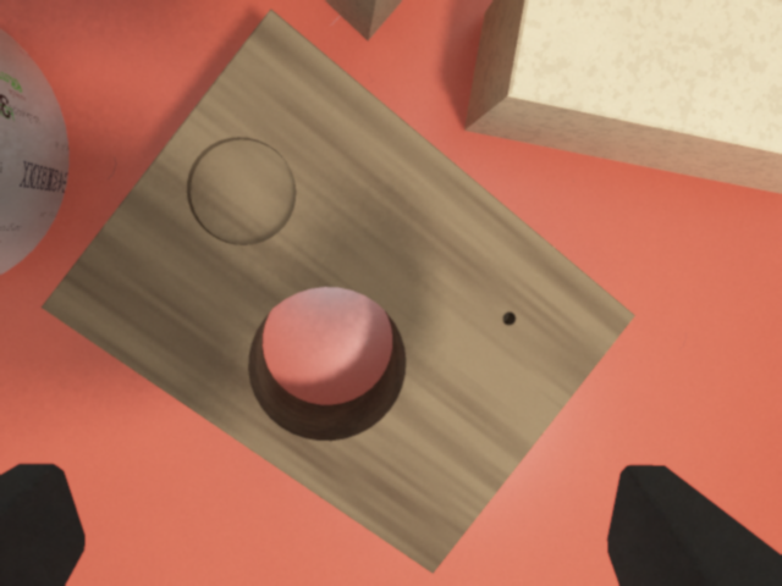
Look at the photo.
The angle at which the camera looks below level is 81°.
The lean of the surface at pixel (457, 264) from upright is 90°.
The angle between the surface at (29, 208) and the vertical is 1°.
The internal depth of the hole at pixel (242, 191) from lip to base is 5 millimeters.
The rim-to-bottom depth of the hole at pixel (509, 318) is 7 millimeters.
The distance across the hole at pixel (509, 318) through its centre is 4 millimeters.
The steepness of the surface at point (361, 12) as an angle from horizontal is 90°.
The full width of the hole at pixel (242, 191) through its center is 30 millimeters.
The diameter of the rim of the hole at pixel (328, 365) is 46 millimeters.
